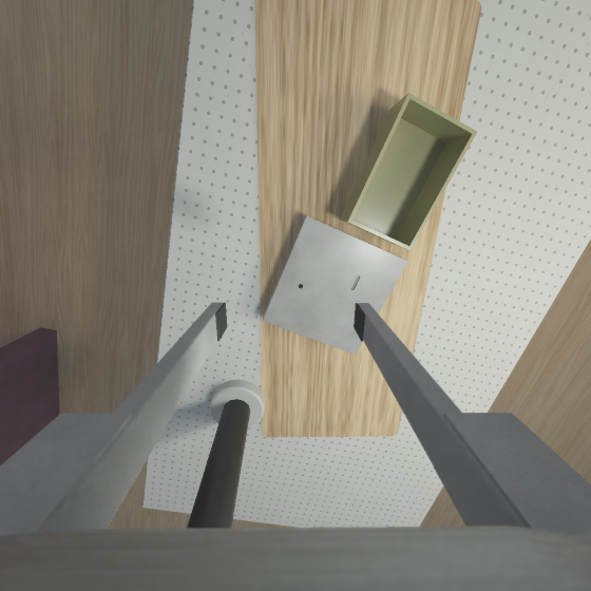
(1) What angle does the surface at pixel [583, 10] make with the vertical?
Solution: 90 deg
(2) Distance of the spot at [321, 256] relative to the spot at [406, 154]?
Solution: 16.8 cm
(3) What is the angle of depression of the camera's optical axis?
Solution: 71 deg
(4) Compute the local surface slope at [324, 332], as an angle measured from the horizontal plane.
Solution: 0 deg
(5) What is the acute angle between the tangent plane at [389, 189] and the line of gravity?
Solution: 90 deg
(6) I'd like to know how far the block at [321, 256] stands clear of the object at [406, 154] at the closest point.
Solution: 1.2 cm
